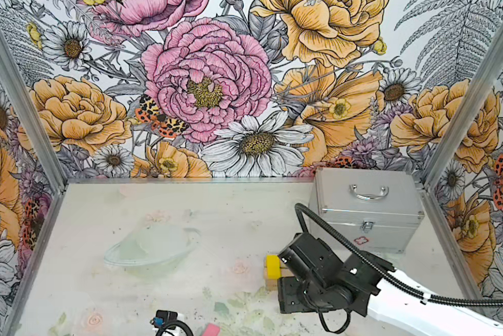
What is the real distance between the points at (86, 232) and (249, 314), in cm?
52.2
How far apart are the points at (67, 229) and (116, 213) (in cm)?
14.5
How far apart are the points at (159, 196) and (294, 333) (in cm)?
57.9
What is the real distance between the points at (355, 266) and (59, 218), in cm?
90.9
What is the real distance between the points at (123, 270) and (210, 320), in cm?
27.4
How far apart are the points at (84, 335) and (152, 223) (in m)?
0.362
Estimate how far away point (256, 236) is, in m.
1.114
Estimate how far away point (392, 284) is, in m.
0.509
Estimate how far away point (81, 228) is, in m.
1.119
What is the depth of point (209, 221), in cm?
113.7
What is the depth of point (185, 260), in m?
1.079
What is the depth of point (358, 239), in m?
1.029
